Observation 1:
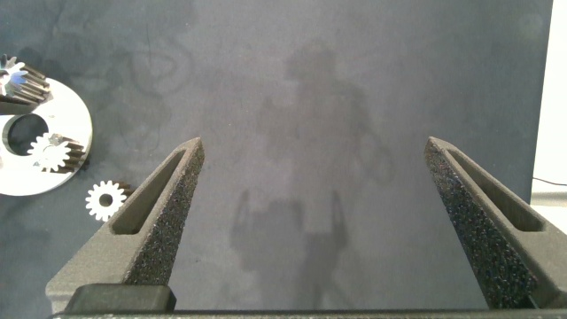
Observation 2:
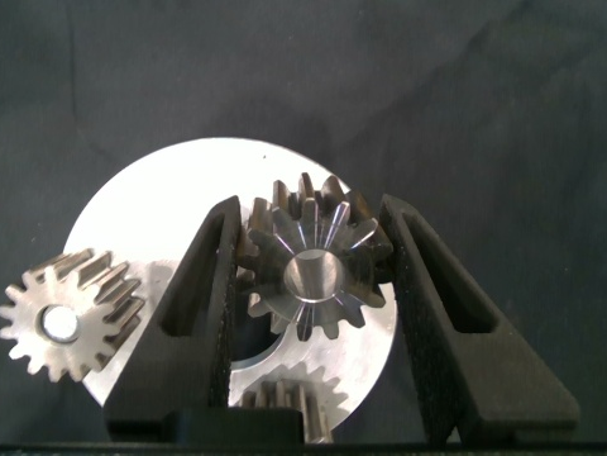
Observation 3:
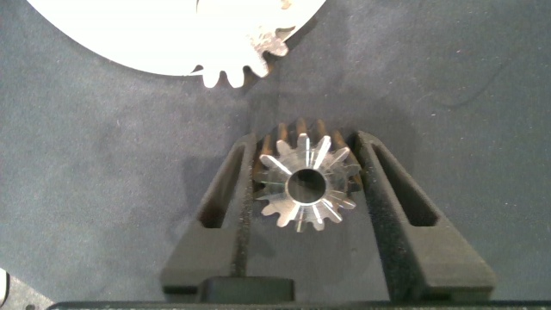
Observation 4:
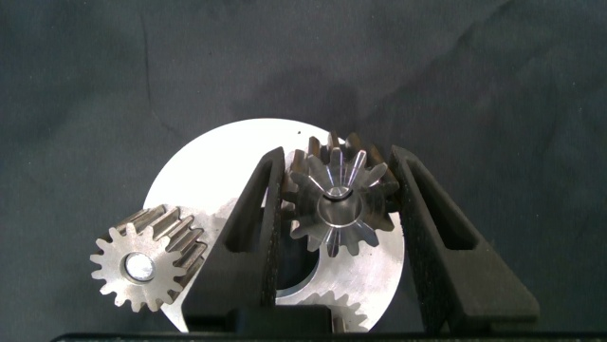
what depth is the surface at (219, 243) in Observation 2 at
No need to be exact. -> 10 centimetres
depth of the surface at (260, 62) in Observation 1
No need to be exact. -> 36 centimetres
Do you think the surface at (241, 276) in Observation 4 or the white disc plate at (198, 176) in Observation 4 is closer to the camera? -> the surface at (241, 276) in Observation 4
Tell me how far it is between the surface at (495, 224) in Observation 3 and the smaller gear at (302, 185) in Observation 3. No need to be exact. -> 11 centimetres
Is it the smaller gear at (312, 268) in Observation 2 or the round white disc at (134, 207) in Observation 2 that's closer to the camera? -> the smaller gear
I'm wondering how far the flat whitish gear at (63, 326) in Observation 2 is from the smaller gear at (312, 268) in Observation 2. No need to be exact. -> 9 centimetres
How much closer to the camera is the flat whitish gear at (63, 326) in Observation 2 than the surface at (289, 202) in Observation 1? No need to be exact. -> 21 centimetres
